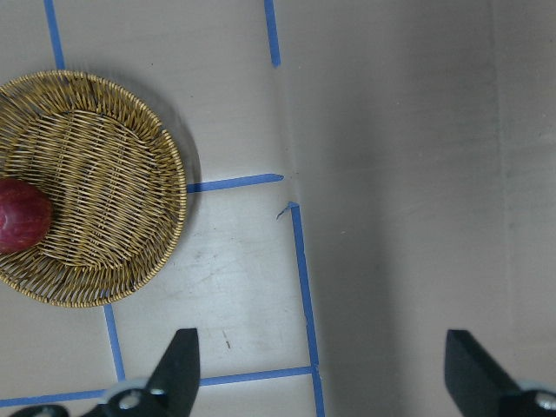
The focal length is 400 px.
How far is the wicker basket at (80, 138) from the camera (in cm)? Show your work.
Physical span ~ 24.6 cm
Edges: (92, 75), (92, 305)
Span in the image = 305 - 75 = 230 px
Distance = focal length * physical span / span in the image = 400 * 24.6 / 230 = 42.8 cm
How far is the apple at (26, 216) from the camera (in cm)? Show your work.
Physical span ~ 6.9 cm
Edges: (26, 182), (26, 248)
Span in the image = 248 - 182 = 66 px
Distance = focal length * physical span / span in the image = 400 * 6.9 / 66 = 41.8 cm
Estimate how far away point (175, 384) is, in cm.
11.9
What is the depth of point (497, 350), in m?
0.48
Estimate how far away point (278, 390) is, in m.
0.49
